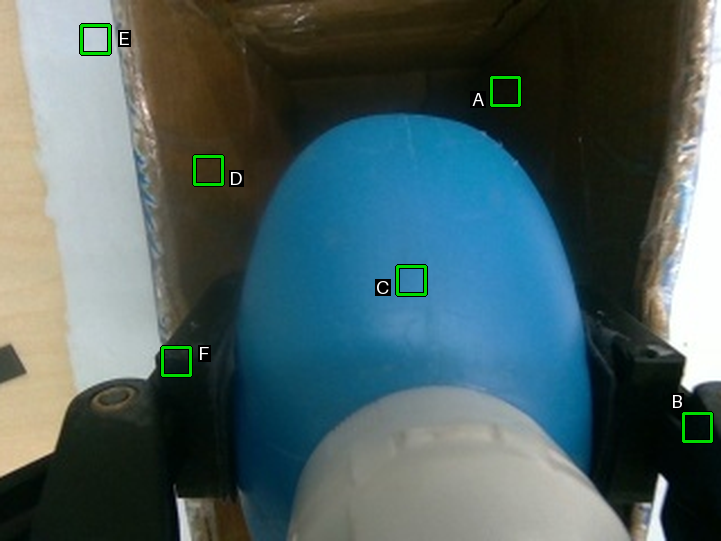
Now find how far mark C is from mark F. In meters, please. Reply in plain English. Around 0.036 m.
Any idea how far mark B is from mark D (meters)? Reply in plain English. Just about 0.107 m.
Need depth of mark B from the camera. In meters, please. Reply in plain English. That's 0.067 m.
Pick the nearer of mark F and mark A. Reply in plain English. Mark F, by the look of it.
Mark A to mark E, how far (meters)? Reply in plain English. About 0.210 m, straight-line.
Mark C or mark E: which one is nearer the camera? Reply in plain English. Mark C, I think.
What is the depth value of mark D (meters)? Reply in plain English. The camera is 0.118 m from mark D.
